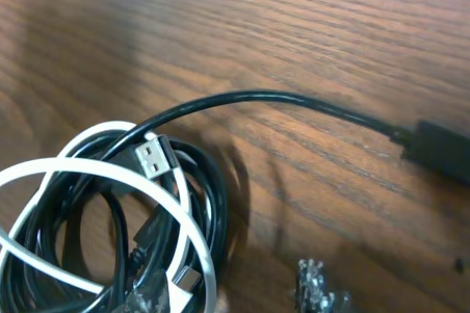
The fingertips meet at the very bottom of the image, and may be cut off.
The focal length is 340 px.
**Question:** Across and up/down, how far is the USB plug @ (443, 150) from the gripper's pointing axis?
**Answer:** Right by 0.077 m, then up by 0.031 m.

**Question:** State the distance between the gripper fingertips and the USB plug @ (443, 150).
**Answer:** Around 0.092 m.

